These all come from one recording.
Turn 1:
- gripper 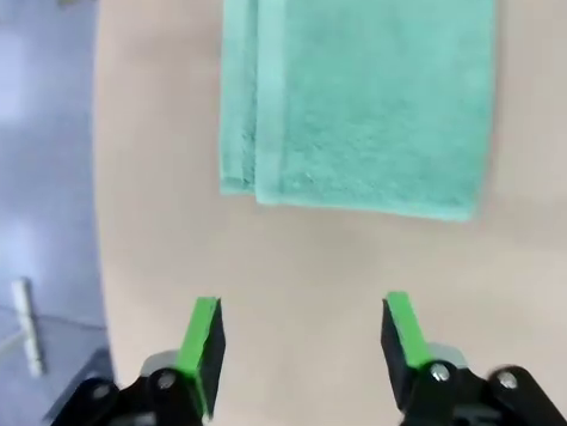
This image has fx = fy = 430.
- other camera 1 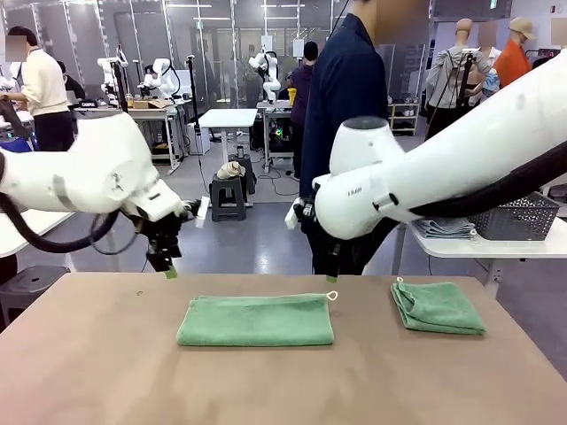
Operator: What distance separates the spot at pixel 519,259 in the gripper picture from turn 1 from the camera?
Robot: 278 mm
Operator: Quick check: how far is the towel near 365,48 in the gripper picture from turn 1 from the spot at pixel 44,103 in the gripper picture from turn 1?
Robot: 1481 mm
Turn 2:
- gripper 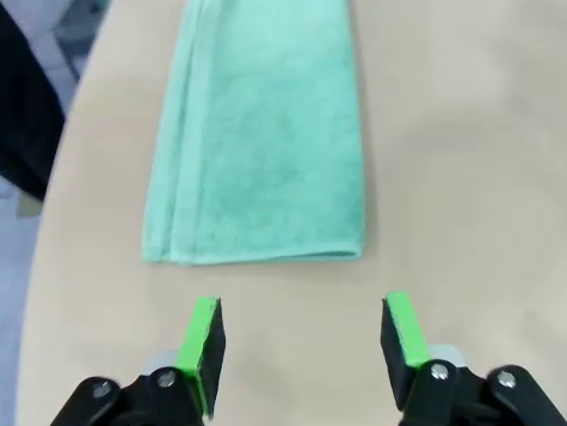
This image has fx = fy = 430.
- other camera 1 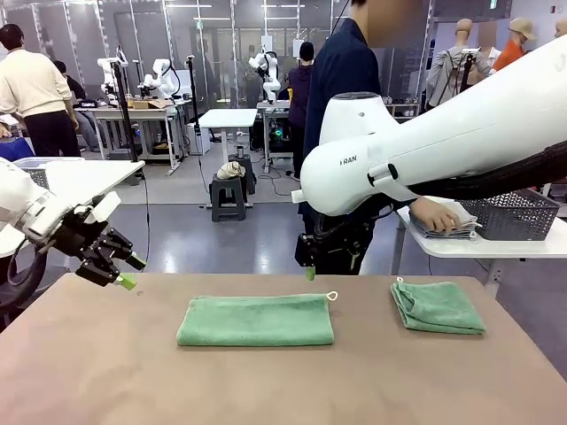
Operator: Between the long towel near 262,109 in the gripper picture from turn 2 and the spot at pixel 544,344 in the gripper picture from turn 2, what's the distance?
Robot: 309 mm
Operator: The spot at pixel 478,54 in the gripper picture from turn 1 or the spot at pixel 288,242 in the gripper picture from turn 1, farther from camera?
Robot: The spot at pixel 288,242 in the gripper picture from turn 1
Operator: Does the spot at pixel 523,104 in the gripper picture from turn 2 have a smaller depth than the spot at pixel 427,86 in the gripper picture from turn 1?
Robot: No
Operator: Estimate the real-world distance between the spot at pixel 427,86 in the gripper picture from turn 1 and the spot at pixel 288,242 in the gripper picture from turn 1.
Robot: 148 mm
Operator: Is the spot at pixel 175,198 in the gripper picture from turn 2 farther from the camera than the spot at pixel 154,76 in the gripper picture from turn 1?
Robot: Yes
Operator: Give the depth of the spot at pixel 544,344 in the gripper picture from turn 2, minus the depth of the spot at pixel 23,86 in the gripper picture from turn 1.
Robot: -1119 mm
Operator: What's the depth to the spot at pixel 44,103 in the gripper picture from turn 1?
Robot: 1384 mm
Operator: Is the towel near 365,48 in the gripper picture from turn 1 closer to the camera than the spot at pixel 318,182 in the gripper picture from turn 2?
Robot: Yes
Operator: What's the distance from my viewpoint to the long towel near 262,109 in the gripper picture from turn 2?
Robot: 381 mm
